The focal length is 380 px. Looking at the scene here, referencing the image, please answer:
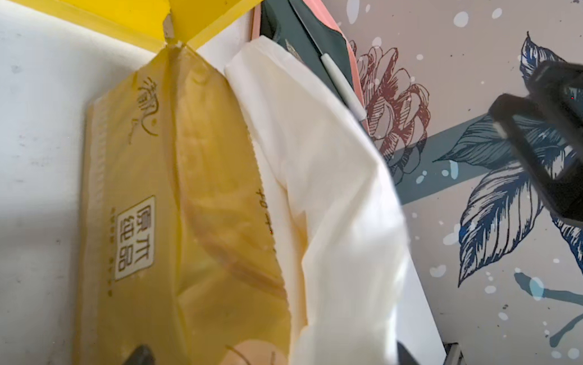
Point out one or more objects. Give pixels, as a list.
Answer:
- loose tissue (321, 192)

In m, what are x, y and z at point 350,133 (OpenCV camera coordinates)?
(0.018, -0.015, 0.121)

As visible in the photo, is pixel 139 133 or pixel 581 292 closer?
pixel 139 133

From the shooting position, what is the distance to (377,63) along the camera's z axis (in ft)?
2.289

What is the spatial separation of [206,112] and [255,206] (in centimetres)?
4.1

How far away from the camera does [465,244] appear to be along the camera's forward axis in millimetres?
641

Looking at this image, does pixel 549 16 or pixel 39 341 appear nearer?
pixel 39 341

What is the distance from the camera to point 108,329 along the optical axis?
138 millimetres

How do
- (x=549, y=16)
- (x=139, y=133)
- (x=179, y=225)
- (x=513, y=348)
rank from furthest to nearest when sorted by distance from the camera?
(x=513, y=348) → (x=549, y=16) → (x=139, y=133) → (x=179, y=225)

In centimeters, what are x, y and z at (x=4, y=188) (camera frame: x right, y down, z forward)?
(-11.4, 0.2, 14.4)

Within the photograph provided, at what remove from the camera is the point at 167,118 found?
0.142 metres

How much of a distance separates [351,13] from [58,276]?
27.32 inches

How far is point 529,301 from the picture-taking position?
603 millimetres

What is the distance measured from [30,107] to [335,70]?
0.428 metres

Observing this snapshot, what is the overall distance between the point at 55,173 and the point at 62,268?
39 mm

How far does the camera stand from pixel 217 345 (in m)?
0.116

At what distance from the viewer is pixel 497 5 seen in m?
0.602

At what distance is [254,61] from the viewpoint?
152 mm
